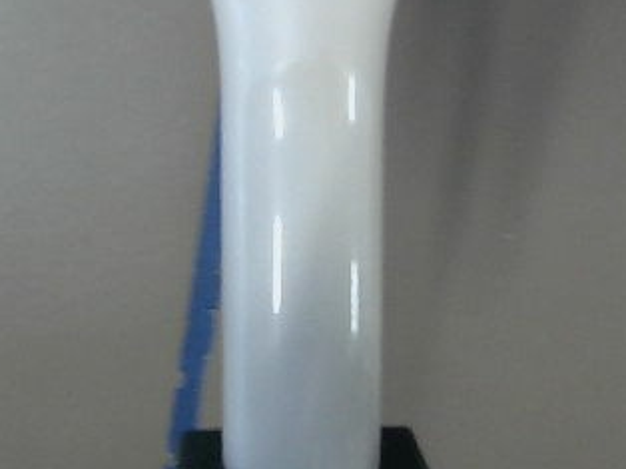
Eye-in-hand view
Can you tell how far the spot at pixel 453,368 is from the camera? Its depth is about 0.322 metres.
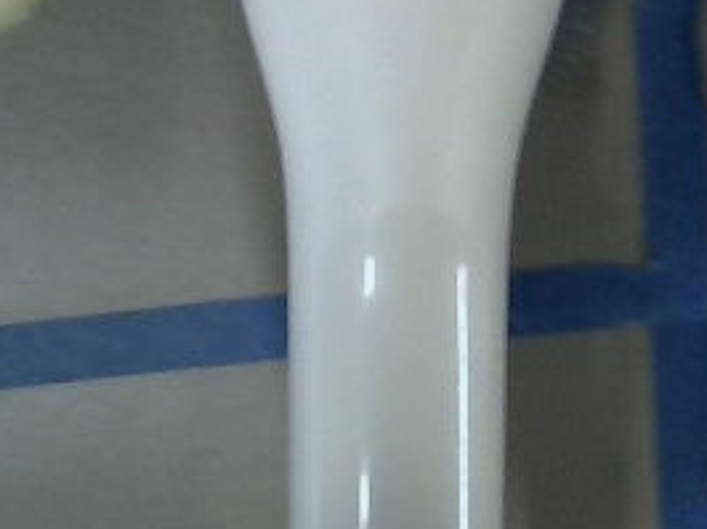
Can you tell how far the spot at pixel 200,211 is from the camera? Its depth is about 0.173 metres.
